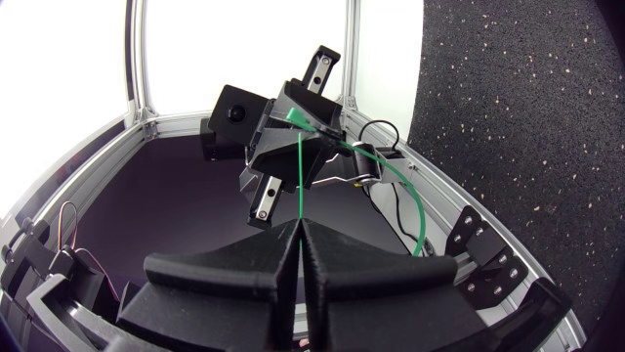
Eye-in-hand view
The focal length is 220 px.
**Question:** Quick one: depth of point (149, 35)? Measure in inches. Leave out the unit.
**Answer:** 21.3

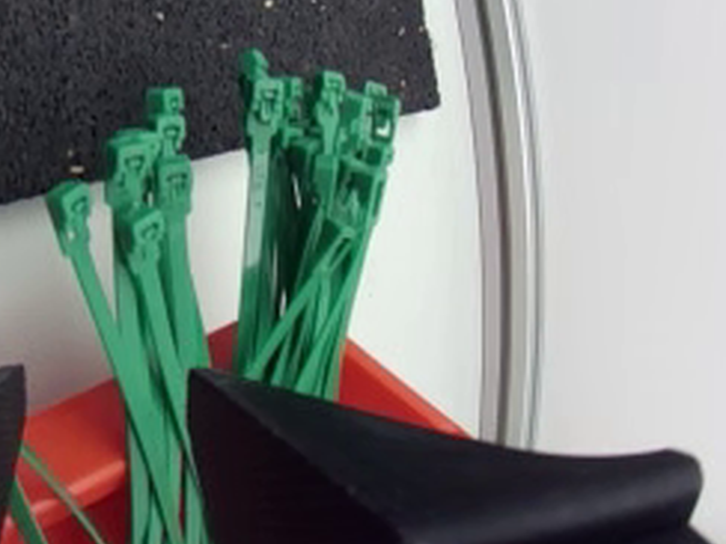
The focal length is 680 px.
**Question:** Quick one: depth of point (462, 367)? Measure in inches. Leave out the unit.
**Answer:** 19.4

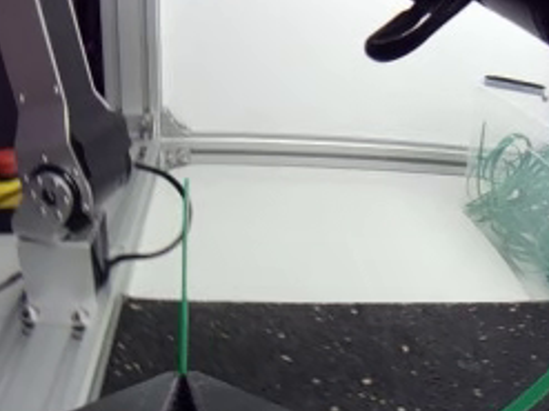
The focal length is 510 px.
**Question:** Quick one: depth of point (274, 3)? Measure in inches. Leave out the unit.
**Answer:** 27.2

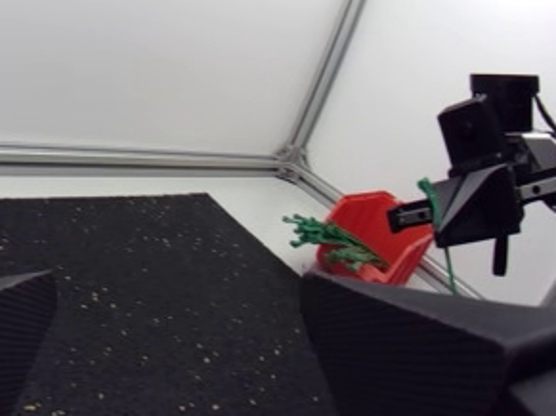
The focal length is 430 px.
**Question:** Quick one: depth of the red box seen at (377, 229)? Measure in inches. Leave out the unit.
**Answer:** 33.3

